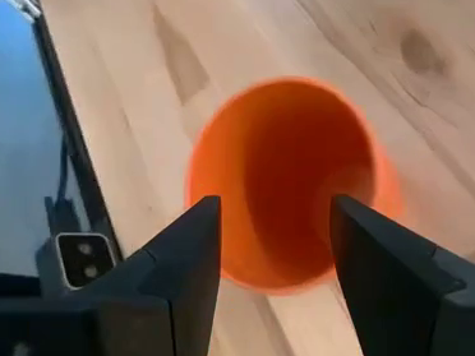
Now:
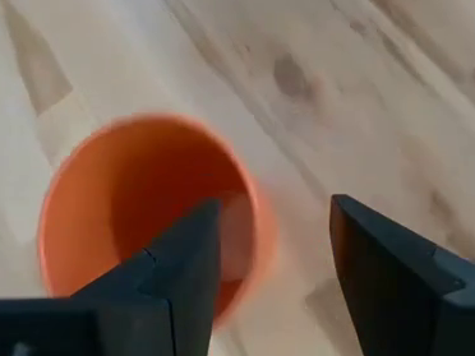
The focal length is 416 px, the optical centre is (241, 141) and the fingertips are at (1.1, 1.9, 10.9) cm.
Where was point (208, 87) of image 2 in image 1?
[333, 65]
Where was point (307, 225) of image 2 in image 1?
[439, 198]
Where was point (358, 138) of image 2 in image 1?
out of view
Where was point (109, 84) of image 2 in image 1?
[240, 72]
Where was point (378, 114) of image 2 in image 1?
out of view
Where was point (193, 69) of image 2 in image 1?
[318, 50]
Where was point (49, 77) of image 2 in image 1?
[190, 71]
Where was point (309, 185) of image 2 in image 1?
[441, 158]
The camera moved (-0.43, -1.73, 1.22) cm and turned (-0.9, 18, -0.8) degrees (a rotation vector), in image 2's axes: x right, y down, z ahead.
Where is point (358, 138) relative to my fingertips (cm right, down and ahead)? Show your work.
Match in image 1: out of view, so can't triangulate
Depth ≈ 23.1 cm
Right of the camera = (x - centre x) * depth / focal length = (358 - 241) * 23.1 / 416 = 6.5 cm
Down from the camera = (y - centre y) * depth / focal length = (138 - 141) * 23.1 / 416 = -0.2 cm
Offset = (right, down, depth) - fingertips = (6.5, -0.2, 23.1) - (1.1, 1.9, 10.9) = (5.4, -2.1, 12.2) cm
If I closed now, would that point be between the fingertips? no
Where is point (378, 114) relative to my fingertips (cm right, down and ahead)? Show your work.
Match in image 1: out of view, so can't triangulate
Depth ≈ 23.2 cm
Right of the camera = (x - centre x) * depth / focal length = (378 - 241) * 23.2 / 416 = 7.6 cm
Down from the camera = (y - centre y) * depth / focal length = (114 - 141) * 23.2 / 416 = -1.5 cm
Offset = (right, down, depth) - fingertips = (7.6, -1.5, 23.2) - (1.1, 1.9, 10.9) = (6.5, -3.4, 12.3) cm
If I closed now, would that point be between the fingertips? no
